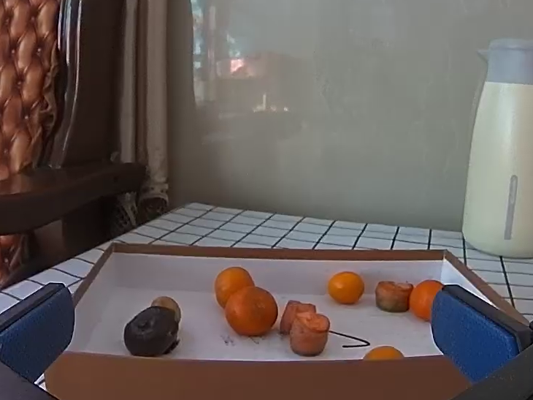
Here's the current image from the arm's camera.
1. If fog creeps into the image from the top edge, which of the small orange fruit at (252, 310) or the cream thermos jug is swallowed first?
Options: the cream thermos jug | the small orange fruit
the cream thermos jug
2. Compared with the small orange fruit at (252, 310), which side edge of the frame is the cream thermos jug closer to, left or right?
Options: left | right
right
3. A tool is carried from the cream thermos jug straight over to the small orange fruit at (252, 310). Does it head right or left in the picture?
Options: right | left
left
4. Looking from the camera, where would a wedge on the round orange fruit at (232, 277) stop it from drifting sideways into the dark fruit at (151, 333), right or left?
Options: left | right
left
5. A laser rangefinder at the camera fires one pulse that strikes both the dark fruit at (151, 333) and the cream thermos jug. Does the reflection off the dark fruit at (151, 333) come back later?
Options: no | yes
no
6. Of the statements the cream thermos jug is nearer or the dark fruit at (151, 333) is nearer, regarding closeness to the lens, which one is an error?
Options: the dark fruit is nearer | the cream thermos jug is nearer
the cream thermos jug is nearer
